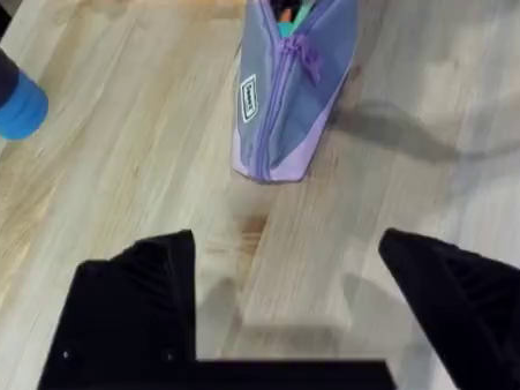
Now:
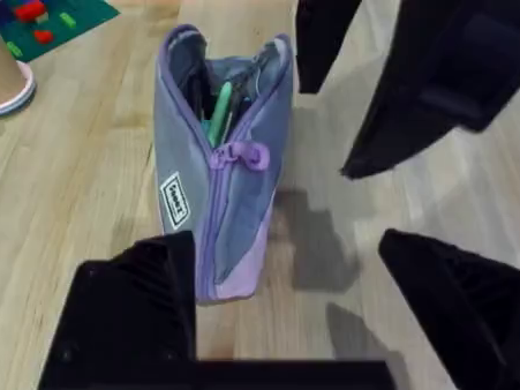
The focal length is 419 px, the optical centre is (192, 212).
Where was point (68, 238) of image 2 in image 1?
[163, 112]
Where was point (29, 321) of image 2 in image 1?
[129, 169]
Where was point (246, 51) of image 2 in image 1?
out of view
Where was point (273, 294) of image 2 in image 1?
[311, 183]
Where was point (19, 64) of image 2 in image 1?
out of view
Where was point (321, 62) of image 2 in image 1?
out of view
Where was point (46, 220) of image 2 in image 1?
[149, 95]
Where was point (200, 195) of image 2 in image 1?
[261, 94]
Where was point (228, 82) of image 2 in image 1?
out of view
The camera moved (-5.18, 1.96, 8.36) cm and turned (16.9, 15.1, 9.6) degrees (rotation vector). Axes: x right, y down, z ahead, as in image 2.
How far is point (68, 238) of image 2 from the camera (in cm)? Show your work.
Match in image 1: (163, 112)
Lens distortion: small
Without the rotation = (163, 112) rotated by (-16.9, -15.1, -9.6) degrees = (42, 252)
Disparity in x = 42 - 68 = -26 px
Pixels from centre = 42 - 192 = -150 px
Depth = (focal length · move right - pixels from centre · move ahead) / disparity = (419 · (-5.18) - (-150) · 8.36) / (-26) = (-2170.42 - (-1254)) / (-26) = -916.42 / (-26) = 35.2 cm
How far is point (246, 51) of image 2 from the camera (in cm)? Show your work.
Match in image 1: out of view, so can't triangulate
Estimated depth ≈ 47.0 cm
